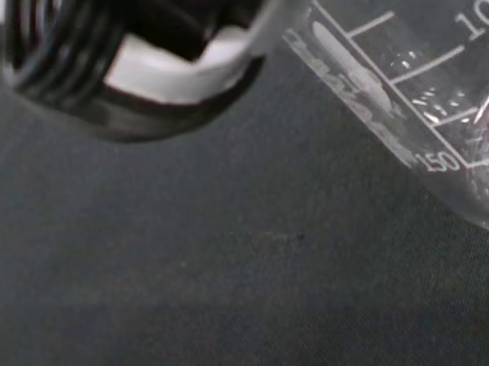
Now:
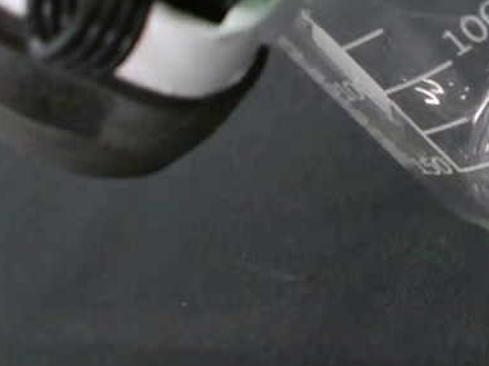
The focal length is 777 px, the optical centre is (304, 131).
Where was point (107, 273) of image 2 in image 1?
[110, 240]
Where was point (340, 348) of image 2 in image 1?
[329, 296]
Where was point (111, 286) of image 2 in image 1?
[114, 252]
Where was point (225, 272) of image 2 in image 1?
[222, 234]
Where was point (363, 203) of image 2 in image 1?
[352, 167]
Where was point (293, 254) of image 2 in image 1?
[286, 216]
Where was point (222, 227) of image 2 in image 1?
[220, 195]
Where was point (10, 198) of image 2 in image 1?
[16, 176]
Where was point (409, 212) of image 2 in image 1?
[395, 174]
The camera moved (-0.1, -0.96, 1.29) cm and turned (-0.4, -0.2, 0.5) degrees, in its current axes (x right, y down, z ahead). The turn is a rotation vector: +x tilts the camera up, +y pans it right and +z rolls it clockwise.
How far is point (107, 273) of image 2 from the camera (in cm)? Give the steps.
Same point in image 1: (110, 240)
Lens distortion: small
Without the rotation = (110, 240) rotated by (0.4, 0.2, -0.5) degrees = (114, 236)
Disparity in y = 236 - 273 = -37 px
Pixels from centre = 236 - 131 = 105 px
Depth = (focal length · move down - pixels from centre · move ahead) / disparity = (777 · (-0.96) - 105 · 1.29) / (-37) = (-745.92 - 135.45) / (-37) = -881.37 / (-37) = 23.8 cm
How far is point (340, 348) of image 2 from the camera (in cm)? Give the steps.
Same point in image 1: (329, 296)
Lens distortion: small
Without the rotation = (329, 296) rotated by (0.4, 0.2, -0.5) degrees = (333, 290)
Disparity in y = 290 - 348 = -58 px
Pixels from centre = 290 - 131 = 159 px
Depth = (focal length · move down - pixels from centre · move ahead) / disparity = (777 · (-0.96) - 159 · 1.29) / (-58) = (-745.92 - 205.11) / (-58) = -951.03 / (-58) = 16.4 cm
